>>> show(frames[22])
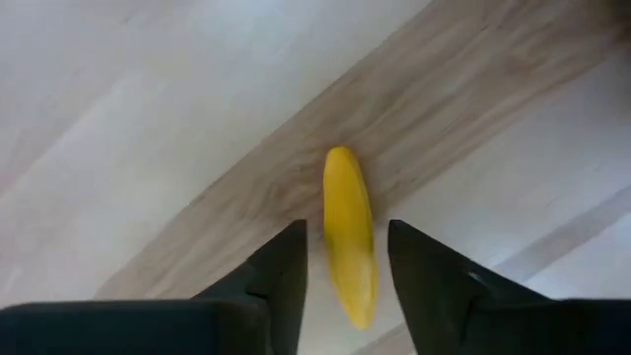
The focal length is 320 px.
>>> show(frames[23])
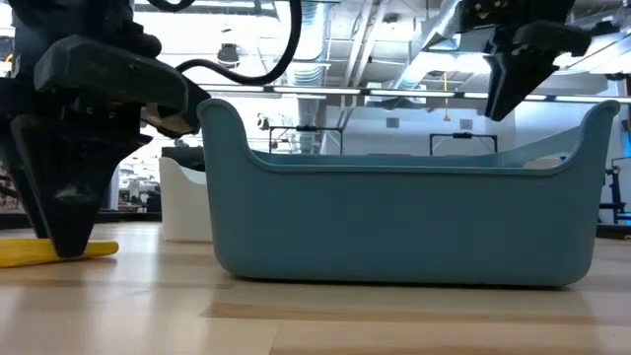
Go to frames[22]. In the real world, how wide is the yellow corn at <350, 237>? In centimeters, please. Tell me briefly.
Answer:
1.6 cm, roughly.
